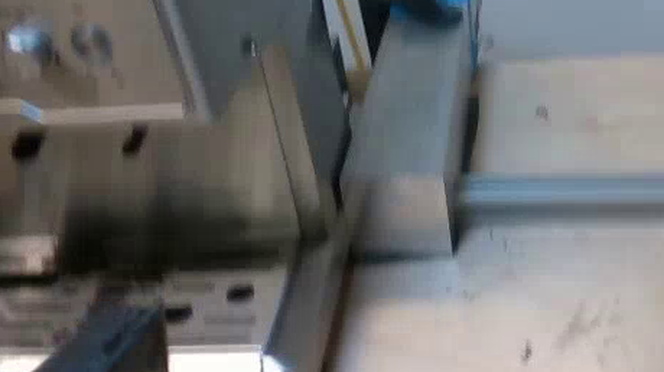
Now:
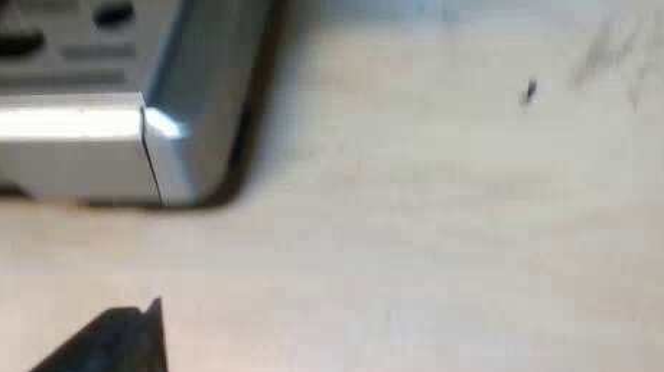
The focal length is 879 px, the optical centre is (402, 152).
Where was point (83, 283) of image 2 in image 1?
out of view
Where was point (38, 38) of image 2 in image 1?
[188, 309]
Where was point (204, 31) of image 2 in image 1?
[301, 305]
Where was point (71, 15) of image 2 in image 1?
[210, 292]
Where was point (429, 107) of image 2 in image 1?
[455, 363]
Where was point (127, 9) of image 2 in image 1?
[249, 289]
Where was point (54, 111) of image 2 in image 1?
[200, 361]
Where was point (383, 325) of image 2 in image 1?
out of view
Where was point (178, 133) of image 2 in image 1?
out of view
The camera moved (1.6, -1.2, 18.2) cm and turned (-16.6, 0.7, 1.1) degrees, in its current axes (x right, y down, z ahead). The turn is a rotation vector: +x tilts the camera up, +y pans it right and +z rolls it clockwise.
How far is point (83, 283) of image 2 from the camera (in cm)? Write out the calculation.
Same point in image 1: out of view, so can't triangulate
Depth by eye ~ 37.8 cm
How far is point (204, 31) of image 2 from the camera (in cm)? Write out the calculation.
Same point in image 1: (301, 305)
Lens distortion: small
Without the rotation = (301, 305) rotated by (16.6, -0.7, -1.1) degrees = (291, 50)
Shift in x = 291 - 204 = 87 px
Pixels from centre = 291 - 402 = -111 px
Depth = (focal length * move right - pixels from centre * move ahead) / shift = (879 * 1.6 - (-111) * 18.2) / 87 = (1406.4 - (-2020.2)) / 87 = 3426.6 / 87 = 39.4 cm
